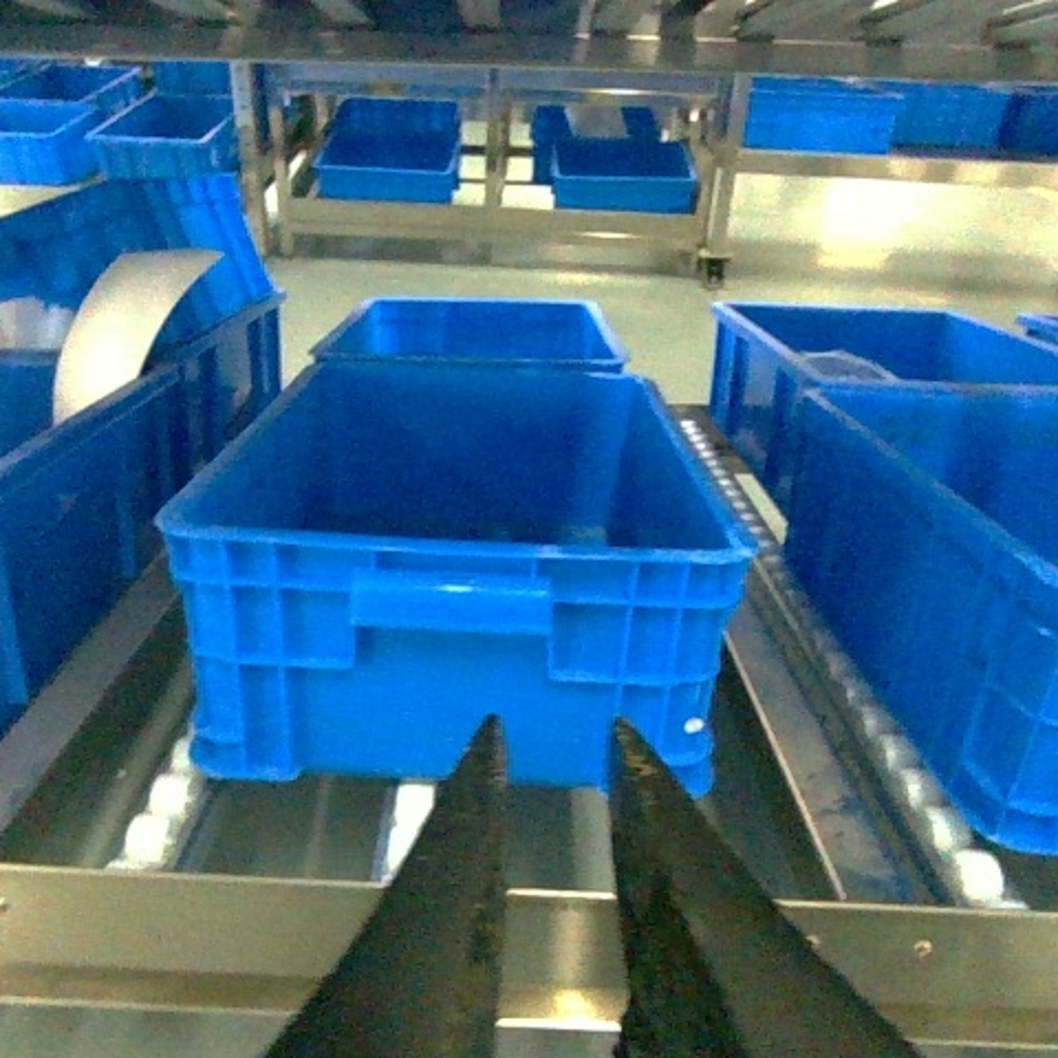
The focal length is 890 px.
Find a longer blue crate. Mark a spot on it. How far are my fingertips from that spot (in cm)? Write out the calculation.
Where the fingertips would meet: pixel (562, 746), depth ≈ 10.0 cm
Longer blue crate: pixel (389, 605), depth ≈ 46.0 cm
Forward = object depth - fingertip depth = 46.0 - 10.0 = 36.0 cm
Right of the fingertips ≈ -5.9 cm
Down from the fingertips ≈ 0.8 cm
Total distance = √(forward² + right² + down²) = √(36.0² + (-5.9)² + 0.8²) = 36.5 cm
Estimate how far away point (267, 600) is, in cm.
47.7
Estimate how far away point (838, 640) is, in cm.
72.4
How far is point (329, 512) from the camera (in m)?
0.872
